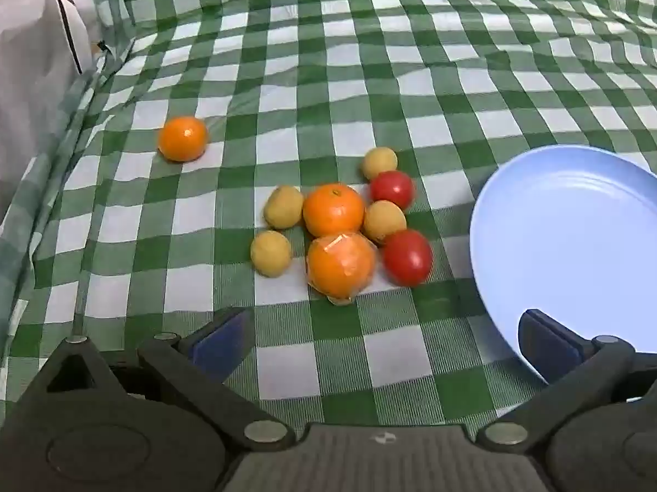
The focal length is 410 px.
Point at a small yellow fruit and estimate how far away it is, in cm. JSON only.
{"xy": [269, 249], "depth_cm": 23.1}
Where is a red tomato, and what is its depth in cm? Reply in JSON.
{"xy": [406, 254], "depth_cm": 22.9}
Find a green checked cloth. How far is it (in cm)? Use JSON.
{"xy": [461, 9], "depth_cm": 43.8}
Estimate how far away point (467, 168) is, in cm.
30.2
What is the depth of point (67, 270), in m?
0.221
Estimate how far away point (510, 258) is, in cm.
24.9
